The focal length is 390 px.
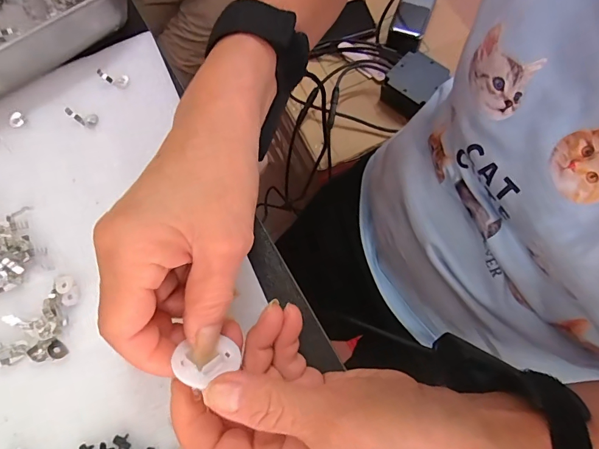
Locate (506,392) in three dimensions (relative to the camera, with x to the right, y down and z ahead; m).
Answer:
(0.122, 0.099, 0.228)

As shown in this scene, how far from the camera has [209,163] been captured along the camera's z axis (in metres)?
0.178

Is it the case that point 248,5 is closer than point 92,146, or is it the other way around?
point 248,5

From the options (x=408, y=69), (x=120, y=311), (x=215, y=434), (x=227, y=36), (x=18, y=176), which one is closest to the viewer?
(x=120, y=311)

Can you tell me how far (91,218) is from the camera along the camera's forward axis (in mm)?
273

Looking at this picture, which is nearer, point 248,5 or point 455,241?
point 248,5

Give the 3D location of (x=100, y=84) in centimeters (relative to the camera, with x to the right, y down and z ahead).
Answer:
(-15.6, -11.0, 30.5)

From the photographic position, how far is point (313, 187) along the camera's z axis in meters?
0.581

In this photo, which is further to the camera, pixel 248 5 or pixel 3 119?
pixel 3 119

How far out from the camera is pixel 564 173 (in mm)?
222

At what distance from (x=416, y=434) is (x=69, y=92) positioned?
0.332 m

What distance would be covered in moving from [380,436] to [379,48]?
57.5 centimetres

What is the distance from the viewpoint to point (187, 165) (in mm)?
176

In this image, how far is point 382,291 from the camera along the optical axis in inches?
16.17

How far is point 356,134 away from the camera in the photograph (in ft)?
1.964

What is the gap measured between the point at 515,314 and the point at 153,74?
0.342m

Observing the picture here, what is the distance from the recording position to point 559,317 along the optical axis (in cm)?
27.4

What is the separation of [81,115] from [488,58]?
0.934 feet

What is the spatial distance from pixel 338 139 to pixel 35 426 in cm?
49.7

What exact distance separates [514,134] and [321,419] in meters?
0.196

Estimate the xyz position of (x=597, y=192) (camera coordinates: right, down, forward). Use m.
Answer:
(0.165, -0.018, 0.215)

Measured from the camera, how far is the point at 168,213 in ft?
0.543

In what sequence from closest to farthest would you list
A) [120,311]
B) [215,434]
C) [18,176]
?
[120,311], [215,434], [18,176]
